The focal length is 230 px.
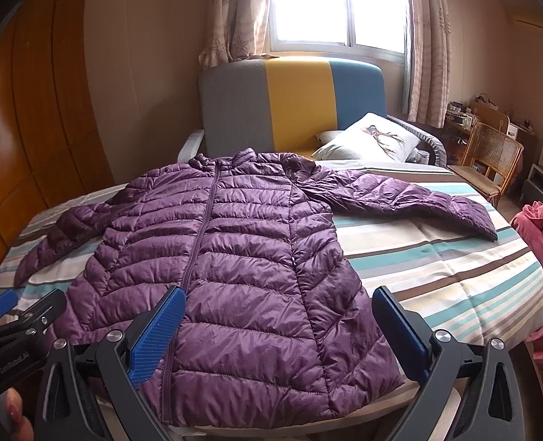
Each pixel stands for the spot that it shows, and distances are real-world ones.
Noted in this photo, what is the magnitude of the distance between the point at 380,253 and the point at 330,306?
0.157 metres

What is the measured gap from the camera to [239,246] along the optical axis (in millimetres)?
282

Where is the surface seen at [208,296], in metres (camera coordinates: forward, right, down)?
(0.214, -0.064, 0.076)

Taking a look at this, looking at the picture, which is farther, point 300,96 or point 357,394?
point 300,96

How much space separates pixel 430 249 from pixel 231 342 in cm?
33.7

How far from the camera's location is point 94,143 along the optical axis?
1174 millimetres

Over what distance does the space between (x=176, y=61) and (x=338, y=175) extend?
130.6 centimetres

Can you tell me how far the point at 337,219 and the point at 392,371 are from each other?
0.906 feet

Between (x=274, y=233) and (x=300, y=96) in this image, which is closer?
(x=274, y=233)

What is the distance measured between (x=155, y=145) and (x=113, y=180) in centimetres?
47.8

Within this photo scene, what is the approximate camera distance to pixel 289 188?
41.8 centimetres

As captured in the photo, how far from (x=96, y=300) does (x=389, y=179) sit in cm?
56.8

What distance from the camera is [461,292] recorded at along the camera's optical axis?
234 millimetres

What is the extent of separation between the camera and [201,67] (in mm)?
1055

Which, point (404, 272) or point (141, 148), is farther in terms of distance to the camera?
point (141, 148)

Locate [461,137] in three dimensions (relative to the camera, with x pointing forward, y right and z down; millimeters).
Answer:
(1189, 1453, -647)

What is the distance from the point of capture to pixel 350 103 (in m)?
1.119

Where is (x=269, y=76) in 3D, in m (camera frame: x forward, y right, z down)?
(1.015, -0.017, -0.754)

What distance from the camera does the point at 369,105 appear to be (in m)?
1.135

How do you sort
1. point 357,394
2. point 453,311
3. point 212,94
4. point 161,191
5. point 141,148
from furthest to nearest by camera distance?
point 141,148 → point 212,94 → point 161,191 → point 453,311 → point 357,394

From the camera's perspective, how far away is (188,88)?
3.857 ft

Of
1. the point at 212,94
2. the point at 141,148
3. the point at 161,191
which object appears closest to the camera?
the point at 161,191

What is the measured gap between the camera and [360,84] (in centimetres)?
108.0
